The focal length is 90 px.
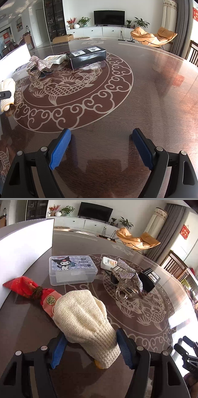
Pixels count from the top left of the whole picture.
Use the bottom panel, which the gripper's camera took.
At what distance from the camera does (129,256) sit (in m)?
0.366

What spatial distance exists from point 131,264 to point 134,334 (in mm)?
259

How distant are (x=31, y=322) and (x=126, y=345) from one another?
0.127 metres

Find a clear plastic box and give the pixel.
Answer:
[72, 270]

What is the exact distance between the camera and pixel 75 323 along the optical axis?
3.45 inches

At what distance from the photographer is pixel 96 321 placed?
99 millimetres

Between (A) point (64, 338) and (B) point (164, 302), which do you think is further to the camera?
(B) point (164, 302)

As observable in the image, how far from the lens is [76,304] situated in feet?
0.316

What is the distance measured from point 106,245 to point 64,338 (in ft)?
1.289

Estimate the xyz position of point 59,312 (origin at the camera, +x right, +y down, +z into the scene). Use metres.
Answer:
(-0.039, 0.013, 0.085)

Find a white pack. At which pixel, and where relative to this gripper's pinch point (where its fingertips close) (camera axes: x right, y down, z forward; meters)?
[108, 262], offset (0.036, -0.138, 0.102)

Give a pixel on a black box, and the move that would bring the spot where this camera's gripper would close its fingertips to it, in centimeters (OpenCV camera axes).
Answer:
[150,279], offset (15.1, -9.9, 9.8)

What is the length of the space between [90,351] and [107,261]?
0.215m

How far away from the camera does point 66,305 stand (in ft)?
0.302

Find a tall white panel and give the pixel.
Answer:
(9, 253)

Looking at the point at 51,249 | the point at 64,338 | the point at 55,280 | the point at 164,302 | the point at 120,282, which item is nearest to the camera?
the point at 64,338

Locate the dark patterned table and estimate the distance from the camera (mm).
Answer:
[17,337], 85 mm

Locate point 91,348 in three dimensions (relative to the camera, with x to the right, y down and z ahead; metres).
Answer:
(-0.008, 0.057, 0.097)

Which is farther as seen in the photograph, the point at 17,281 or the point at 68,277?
the point at 68,277

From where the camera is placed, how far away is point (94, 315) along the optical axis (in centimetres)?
10.0

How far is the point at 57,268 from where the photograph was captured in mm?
139

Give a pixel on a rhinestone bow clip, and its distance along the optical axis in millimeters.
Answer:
(130, 276), 162 millimeters

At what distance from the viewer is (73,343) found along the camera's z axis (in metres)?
0.111
